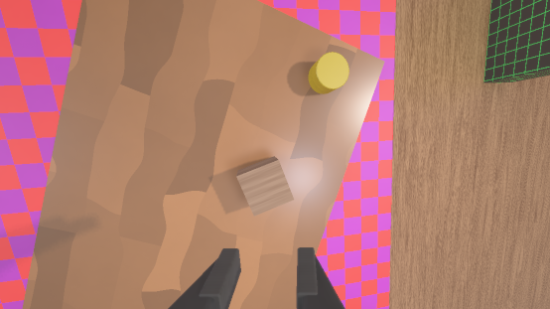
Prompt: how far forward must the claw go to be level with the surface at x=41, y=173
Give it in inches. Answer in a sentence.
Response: The approach depth from the fingertips to the surface at x=41, y=173 is about 7.2 in.

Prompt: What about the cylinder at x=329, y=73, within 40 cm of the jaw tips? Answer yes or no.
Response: yes

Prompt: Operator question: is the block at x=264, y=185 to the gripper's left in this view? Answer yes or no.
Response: yes

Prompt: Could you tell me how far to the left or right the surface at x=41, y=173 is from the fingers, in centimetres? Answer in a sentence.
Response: The TCP must translate sideways to align with the surface at x=41, y=173, by 26.2 cm left.

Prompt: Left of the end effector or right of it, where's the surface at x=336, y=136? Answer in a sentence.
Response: With respect to the fingers, the surface at x=336, y=136 is located on the right.

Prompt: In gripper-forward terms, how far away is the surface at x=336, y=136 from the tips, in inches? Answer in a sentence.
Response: Along where the gripper points, the separation between its tips and the surface at x=336, y=136 is 9.8 in.

